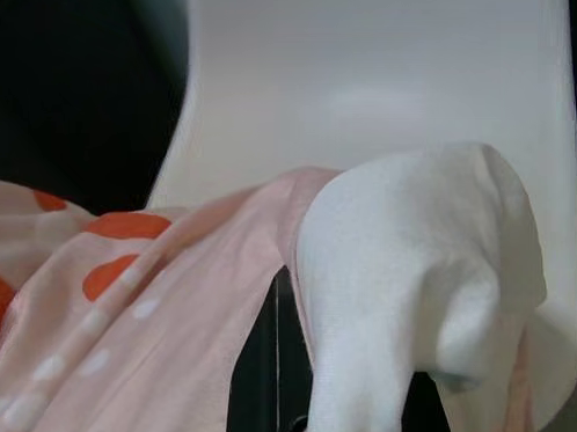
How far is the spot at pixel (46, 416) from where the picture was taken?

~0.135 m

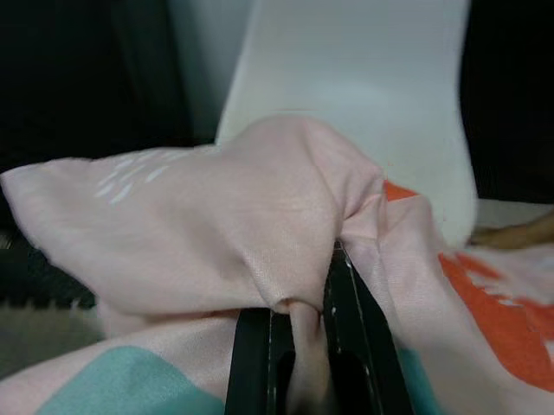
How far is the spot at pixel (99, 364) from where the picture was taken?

~0.090 m

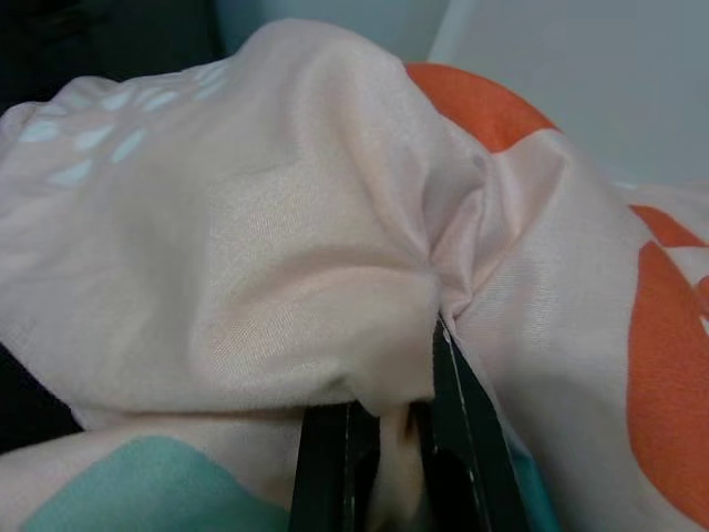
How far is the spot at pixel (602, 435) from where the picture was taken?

~0.079 m

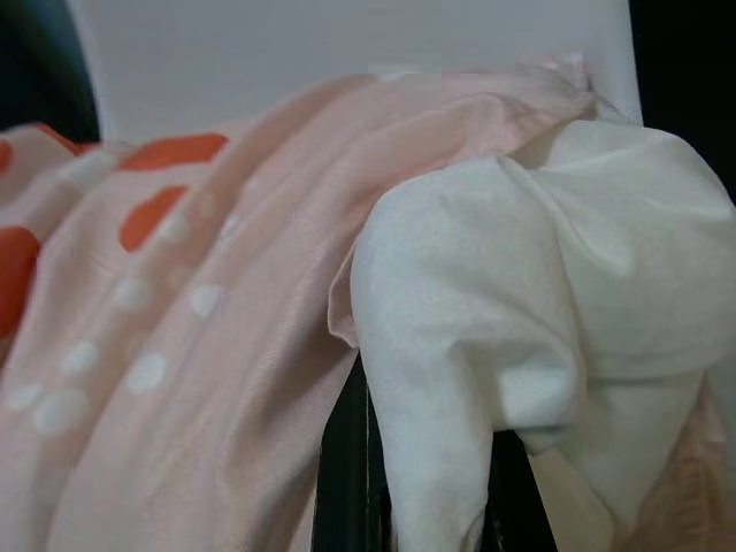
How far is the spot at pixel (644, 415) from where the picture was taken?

~0.103 m

